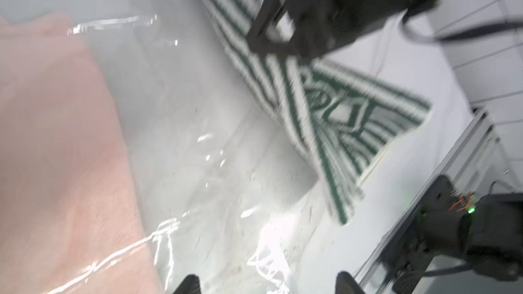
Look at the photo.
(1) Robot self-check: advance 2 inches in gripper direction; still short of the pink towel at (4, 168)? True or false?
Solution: True.
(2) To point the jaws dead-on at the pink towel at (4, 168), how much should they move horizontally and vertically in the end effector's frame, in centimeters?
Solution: Left: 20.4 centimeters, down: 2.2 centimeters.
